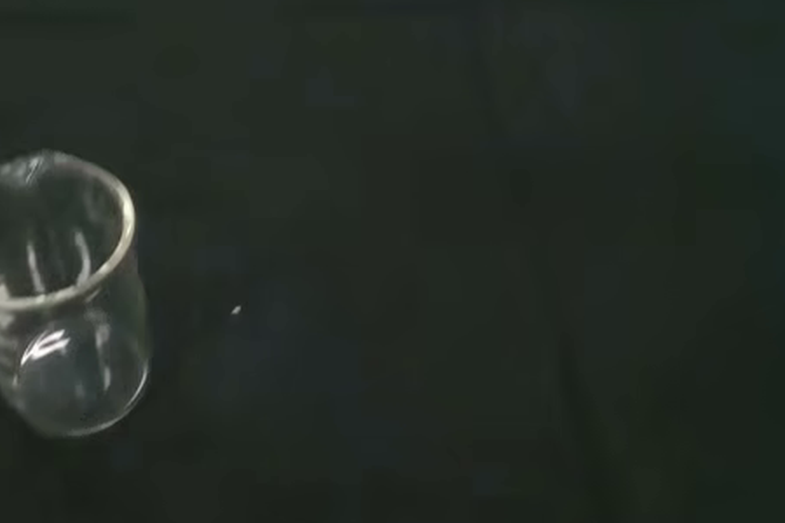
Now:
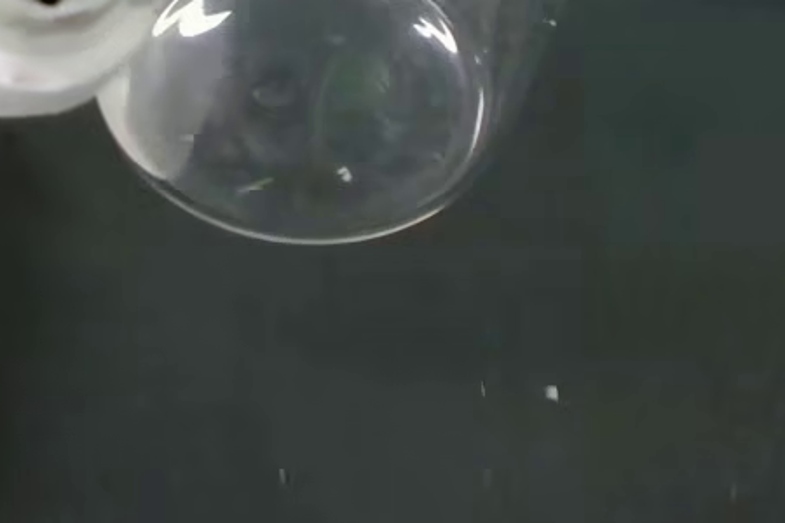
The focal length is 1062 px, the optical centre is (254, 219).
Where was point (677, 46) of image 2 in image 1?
[353, 50]
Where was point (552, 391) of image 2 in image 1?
[235, 311]
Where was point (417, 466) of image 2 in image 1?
[151, 369]
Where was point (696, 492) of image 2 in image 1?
[311, 356]
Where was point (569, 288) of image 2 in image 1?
[254, 244]
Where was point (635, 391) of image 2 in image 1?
[285, 302]
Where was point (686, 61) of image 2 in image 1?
[357, 61]
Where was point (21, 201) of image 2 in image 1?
out of view
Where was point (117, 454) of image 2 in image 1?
out of view
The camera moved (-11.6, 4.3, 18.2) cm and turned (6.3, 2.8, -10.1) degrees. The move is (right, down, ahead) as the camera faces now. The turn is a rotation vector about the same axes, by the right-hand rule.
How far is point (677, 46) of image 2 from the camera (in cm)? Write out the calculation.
Match in image 1: (353, 50)
Lens distortion: small
With the camera's turn undone = (353, 50) rotated by (-6.3, -2.8, 10.1) degrees = (318, 183)
Parallax in x = 318 - 677 = -359 px
Pixels from centre = 318 - 254 = 64 px
Depth = (focal length × move right - pixels from centre × move ahead) / parallax = (1062 × (-11.6) - 64 × 18.2) / (-359) = (-12319.2 - 1164.8) / (-359) = -13484 / (-359) = 37.6 cm
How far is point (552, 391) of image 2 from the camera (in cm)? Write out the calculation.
Match in image 1: (235, 311)
Lens distortion: small
With the camera's turn undone = (235, 311) rotated by (-6.3, -2.8, 10.1) degrees = (156, 421)
Parallax in x = 156 - 552 = -396 px
Pixels from centre = 156 - 254 = -98 px
Depth = (focal length × move right - pixels from centre × move ahead) / parallax = (1062 × (-11.6) - (-98) × 18.2) / (-396) = (-12319.2 - (-1783.6)) / (-396) = -10535.6 / (-396) = 26.6 cm
